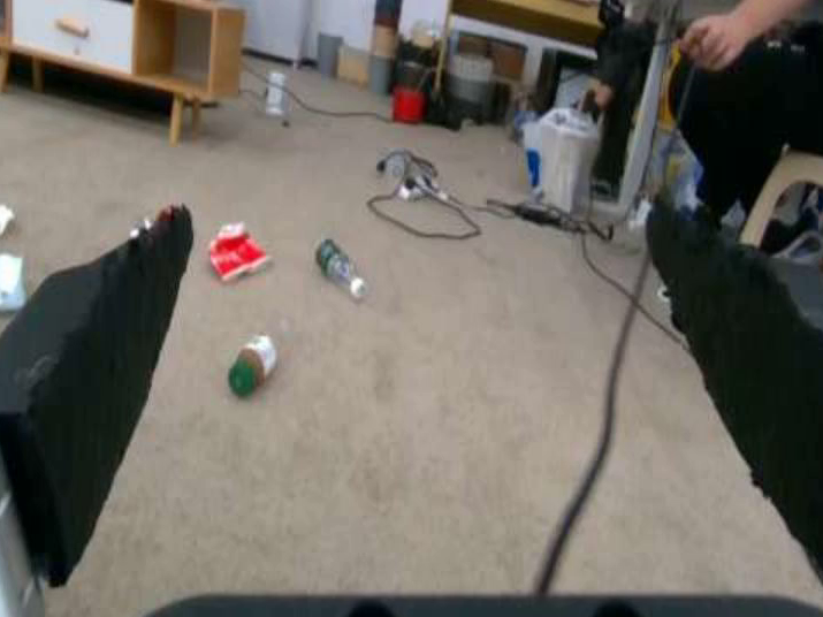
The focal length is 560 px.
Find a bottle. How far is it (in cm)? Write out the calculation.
Location: (332, 260)
Edges: (318, 248), (365, 294)
Apparent size = √((365 − 318)² + (294 − 248)²) = 66 px
Real size ≈ 14.5 cm
Distance from the camera = focal length × real size / apparent size = 560 × 14.5 / 66 = 123.0 cm
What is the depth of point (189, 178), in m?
1.738
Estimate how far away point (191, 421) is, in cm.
82.4
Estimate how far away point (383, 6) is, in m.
4.351
